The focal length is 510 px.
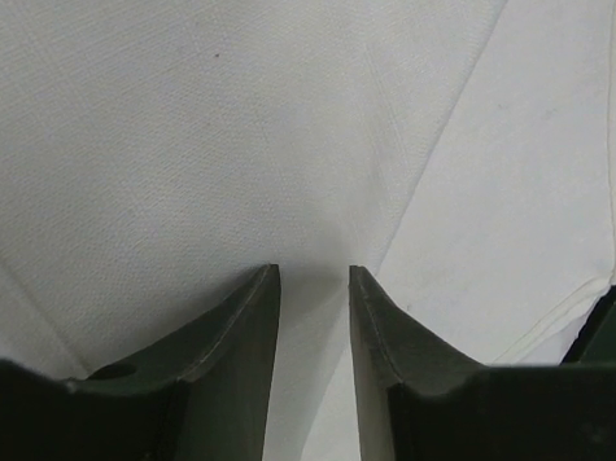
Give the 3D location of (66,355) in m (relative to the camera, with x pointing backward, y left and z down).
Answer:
(-0.134, 0.062, 0.032)

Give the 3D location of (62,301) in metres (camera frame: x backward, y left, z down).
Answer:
(-0.128, 0.061, 0.017)

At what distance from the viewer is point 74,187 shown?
0.12m

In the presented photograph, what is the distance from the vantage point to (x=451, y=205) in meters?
0.19

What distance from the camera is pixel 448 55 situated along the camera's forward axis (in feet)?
0.53

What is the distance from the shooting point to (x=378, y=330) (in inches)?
3.69

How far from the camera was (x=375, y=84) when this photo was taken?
152 mm

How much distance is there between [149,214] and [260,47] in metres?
0.05

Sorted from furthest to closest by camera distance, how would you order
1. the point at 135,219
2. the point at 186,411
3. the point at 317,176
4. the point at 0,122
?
1. the point at 317,176
2. the point at 135,219
3. the point at 0,122
4. the point at 186,411

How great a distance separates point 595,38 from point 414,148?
98mm

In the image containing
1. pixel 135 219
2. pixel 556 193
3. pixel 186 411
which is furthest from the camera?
pixel 556 193

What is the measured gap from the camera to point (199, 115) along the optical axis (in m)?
0.13

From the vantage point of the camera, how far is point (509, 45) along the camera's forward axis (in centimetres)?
17.4

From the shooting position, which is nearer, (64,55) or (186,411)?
(186,411)

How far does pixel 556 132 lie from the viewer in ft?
0.67

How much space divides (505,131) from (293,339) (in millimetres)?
109

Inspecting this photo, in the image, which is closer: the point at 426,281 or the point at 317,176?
the point at 317,176

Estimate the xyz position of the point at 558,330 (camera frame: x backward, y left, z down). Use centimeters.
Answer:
(-25.6, -12.9, 5.2)

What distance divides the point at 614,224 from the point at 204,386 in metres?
0.24

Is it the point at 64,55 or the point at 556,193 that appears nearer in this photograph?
the point at 64,55

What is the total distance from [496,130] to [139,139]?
12.7 centimetres

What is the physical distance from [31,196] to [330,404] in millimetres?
125

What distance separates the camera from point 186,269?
14.3cm
